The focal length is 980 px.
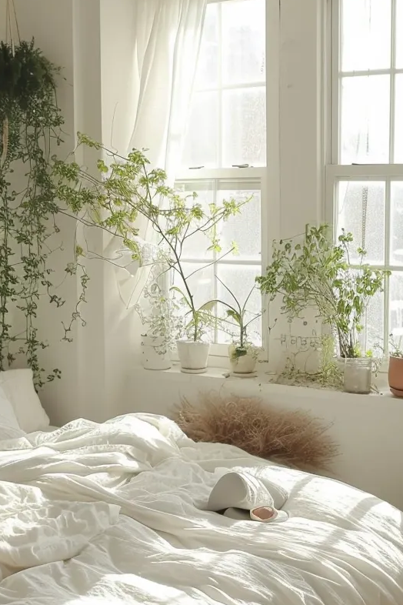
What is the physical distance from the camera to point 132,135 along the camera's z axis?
4735mm

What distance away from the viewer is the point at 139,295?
4.82m

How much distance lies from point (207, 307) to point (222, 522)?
5.75ft

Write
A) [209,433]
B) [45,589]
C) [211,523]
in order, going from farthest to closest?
[209,433] → [211,523] → [45,589]

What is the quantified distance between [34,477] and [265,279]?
1.64m

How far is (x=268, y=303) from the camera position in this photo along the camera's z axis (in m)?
4.67

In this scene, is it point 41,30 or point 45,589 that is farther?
point 41,30

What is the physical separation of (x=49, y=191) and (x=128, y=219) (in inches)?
15.8

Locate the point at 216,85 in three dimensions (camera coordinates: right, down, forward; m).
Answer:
(0.07, -1.05, 4.83)

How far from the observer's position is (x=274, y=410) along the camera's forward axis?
428 centimetres

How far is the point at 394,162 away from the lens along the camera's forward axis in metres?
4.37

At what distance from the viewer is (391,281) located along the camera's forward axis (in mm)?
4401

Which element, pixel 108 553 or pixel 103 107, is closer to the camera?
pixel 108 553

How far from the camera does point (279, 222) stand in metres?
4.62

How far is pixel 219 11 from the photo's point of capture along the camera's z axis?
189 inches

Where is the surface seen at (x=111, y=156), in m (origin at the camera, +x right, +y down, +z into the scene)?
(-0.42, -0.69, 4.66)

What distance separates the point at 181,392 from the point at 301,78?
60.8 inches

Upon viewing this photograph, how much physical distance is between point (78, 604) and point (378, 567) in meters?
0.98

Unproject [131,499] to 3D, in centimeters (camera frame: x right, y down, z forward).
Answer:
(-23, 64, 318)

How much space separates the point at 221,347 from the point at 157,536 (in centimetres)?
198

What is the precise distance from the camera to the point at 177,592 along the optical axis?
8.29 ft

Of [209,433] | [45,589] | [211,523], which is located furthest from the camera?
[209,433]

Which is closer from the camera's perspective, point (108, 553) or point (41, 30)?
point (108, 553)
